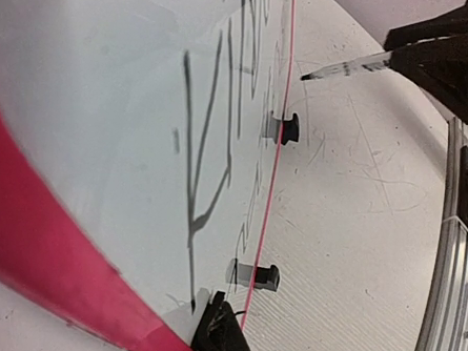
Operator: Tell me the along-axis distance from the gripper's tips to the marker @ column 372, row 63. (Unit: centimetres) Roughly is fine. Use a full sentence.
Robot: Measured along the approach axis, the fingertips are short of the marker @ column 372, row 63 by 13 centimetres.
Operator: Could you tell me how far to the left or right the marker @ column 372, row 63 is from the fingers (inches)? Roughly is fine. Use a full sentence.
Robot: The side offset from the fingertips to the marker @ column 372, row 63 works out to 4 inches right.
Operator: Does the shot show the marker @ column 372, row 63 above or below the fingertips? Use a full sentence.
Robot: The marker @ column 372, row 63 appears above the fingertips in the shot.
